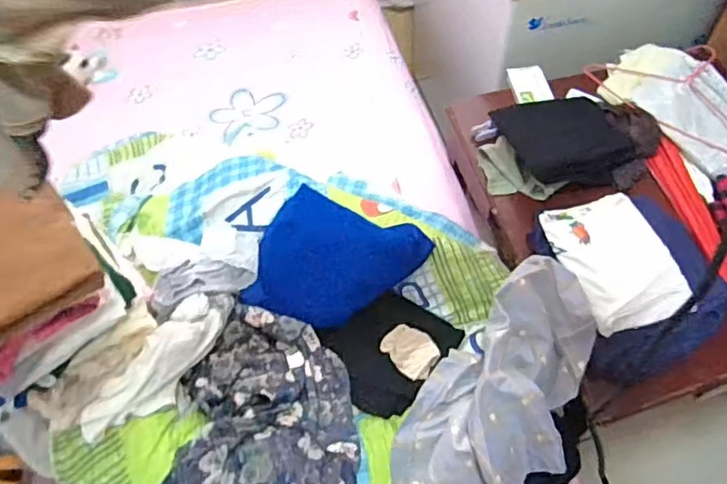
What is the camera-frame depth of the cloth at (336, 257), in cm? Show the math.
Edge pixels: (276, 213), (420, 267)
Physical size across the view ≈ 25.5 cm
Apparent size = √((420 − 276)² + (267 − 213)²) = 154 px
Focal length ≈ 570 px
Distance = focal length × physical size / apparent size = 570 × 25.5 / 154 = 94.4 cm
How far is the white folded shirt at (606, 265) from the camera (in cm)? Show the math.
Edge pixels: (581, 204), (651, 324)
Physical size across the view ≈ 22.1 cm
Apparent size = √((651 − 581)² + (324 − 204)²) = 139 px
Distance = focal length × physical size / apparent size = 570 × 22.1 / 139 = 90.6 cm
